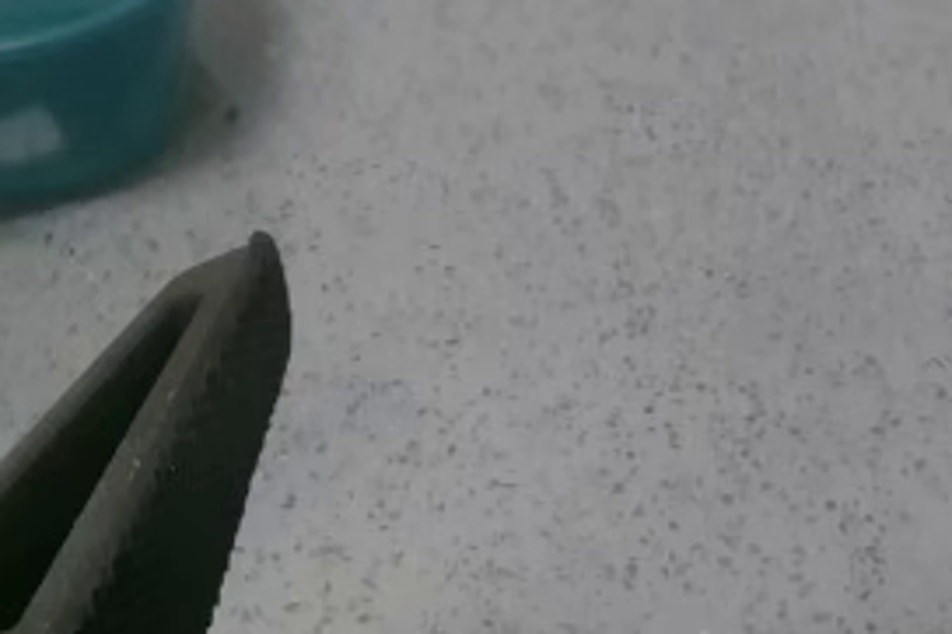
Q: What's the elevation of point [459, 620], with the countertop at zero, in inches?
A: 0.0 in
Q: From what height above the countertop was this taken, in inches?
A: 10.3 in
